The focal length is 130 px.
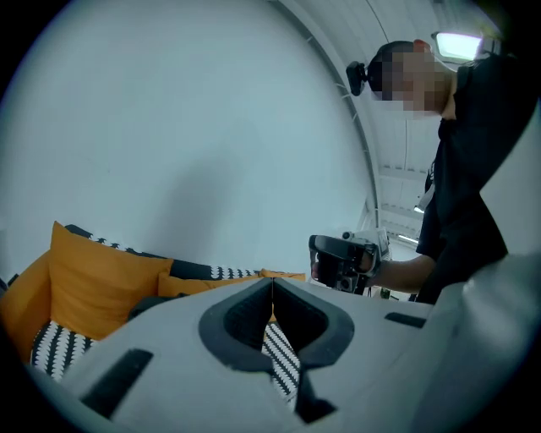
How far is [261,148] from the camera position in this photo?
676 mm

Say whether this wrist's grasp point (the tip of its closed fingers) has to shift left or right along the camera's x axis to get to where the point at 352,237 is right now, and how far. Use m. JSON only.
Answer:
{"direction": "right", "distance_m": 0.184}

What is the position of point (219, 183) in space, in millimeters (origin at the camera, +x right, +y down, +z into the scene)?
(-245, -161, 584)

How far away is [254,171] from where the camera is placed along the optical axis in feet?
2.255

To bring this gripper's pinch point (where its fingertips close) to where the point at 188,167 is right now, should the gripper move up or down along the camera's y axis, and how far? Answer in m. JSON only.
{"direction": "up", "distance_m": 0.263}

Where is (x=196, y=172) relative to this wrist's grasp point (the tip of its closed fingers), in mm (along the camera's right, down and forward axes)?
(-334, -246, 396)

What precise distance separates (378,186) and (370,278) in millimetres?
3056

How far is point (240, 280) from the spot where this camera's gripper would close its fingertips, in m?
0.634

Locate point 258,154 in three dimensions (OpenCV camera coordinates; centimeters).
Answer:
(-6.6, -34.7, 67.2)

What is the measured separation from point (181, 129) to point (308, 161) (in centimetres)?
87.0

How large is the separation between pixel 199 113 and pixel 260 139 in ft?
1.126

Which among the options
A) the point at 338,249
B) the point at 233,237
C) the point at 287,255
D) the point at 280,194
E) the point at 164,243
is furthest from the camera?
the point at 287,255

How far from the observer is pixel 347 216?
1765mm

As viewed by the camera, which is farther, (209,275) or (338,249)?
(209,275)

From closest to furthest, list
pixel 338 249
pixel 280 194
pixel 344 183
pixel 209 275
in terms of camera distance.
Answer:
pixel 338 249 → pixel 209 275 → pixel 280 194 → pixel 344 183

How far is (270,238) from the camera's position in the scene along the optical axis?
0.872m

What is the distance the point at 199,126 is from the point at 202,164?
175 mm

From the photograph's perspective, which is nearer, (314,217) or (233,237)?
(233,237)

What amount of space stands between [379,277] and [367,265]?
4.7 cm

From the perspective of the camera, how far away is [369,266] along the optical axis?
19.9 cm

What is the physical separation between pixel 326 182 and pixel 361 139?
124.4cm

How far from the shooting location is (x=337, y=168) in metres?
1.262

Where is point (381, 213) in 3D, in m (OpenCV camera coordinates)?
(3.544, -0.086, 3.312)

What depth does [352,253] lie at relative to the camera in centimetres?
20.0

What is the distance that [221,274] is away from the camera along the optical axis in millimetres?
632

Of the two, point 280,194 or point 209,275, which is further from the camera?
point 280,194

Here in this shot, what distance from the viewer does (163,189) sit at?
43.4 centimetres
